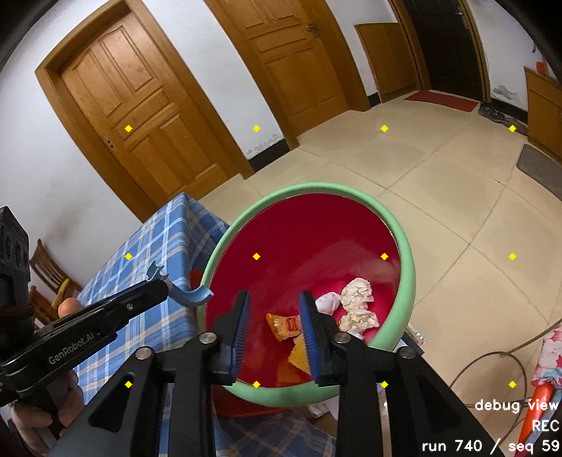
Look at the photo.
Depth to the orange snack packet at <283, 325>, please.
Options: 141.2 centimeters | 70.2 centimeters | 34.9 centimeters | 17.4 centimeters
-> 34.9 centimeters
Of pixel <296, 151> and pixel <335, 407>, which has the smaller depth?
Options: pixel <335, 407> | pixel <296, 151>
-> pixel <335, 407>
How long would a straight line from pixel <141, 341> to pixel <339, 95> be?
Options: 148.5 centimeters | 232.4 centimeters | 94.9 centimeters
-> 232.4 centimeters
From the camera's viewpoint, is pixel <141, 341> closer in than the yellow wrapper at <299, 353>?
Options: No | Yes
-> Yes
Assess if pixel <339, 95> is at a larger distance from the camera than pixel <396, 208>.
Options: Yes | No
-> Yes
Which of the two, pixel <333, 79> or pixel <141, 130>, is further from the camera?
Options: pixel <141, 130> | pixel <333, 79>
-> pixel <333, 79>
